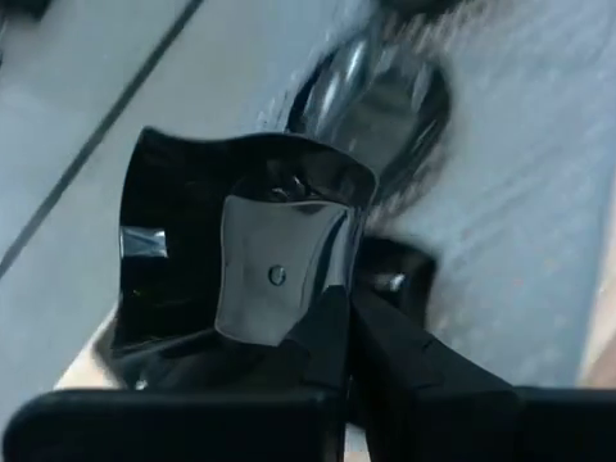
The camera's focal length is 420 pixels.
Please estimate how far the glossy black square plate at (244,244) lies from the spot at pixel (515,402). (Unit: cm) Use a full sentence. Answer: The Euclidean distance from the glossy black square plate at (244,244) to the spot at pixel (515,402) measures 10.7 cm.
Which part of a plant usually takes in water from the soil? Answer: The roots
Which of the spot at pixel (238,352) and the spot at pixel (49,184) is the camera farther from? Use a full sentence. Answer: Of the spot at pixel (238,352) and the spot at pixel (49,184), the one sitting further away is the spot at pixel (49,184).
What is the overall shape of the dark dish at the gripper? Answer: Square with wavy edges
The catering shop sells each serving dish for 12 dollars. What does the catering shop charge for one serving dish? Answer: 12 dollars
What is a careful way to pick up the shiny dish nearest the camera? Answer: Grip its rim gently
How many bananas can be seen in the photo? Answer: There are no bananas in view.
